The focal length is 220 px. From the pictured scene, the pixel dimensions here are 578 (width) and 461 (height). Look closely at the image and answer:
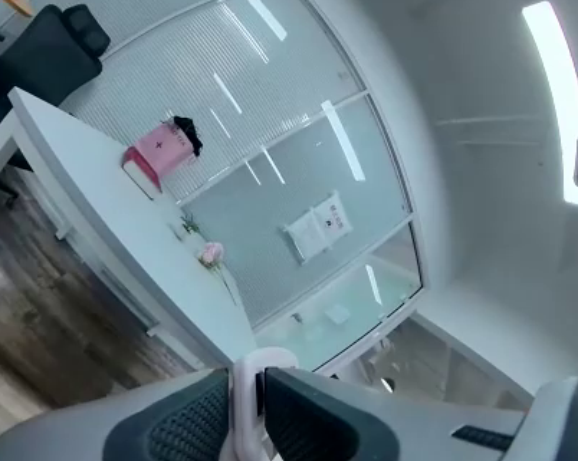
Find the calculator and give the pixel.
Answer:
(259, 451)

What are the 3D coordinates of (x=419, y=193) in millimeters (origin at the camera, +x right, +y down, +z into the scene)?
(1241, -378, 2020)

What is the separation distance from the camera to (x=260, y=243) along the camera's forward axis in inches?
60.67

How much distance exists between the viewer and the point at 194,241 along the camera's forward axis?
3.331 feet

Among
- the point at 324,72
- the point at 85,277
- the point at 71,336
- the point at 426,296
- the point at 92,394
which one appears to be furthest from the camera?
the point at 426,296

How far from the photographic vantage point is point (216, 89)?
1.248 m

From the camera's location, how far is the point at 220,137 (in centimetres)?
131.2

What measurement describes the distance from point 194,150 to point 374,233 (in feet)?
5.095

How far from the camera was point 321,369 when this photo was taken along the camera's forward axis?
202.6cm

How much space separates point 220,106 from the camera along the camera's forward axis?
1279 mm

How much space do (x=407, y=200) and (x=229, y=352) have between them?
203.1cm

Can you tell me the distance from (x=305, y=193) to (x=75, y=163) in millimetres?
1398

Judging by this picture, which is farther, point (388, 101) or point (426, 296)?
point (426, 296)

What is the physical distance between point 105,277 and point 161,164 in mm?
916

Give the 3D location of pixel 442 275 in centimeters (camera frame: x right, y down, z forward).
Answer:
(186.2, 46.8, 241.4)

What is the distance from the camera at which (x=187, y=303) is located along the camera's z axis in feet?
1.440

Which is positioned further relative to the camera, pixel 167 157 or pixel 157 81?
pixel 157 81

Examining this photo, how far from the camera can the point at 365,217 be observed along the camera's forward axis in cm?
184.3
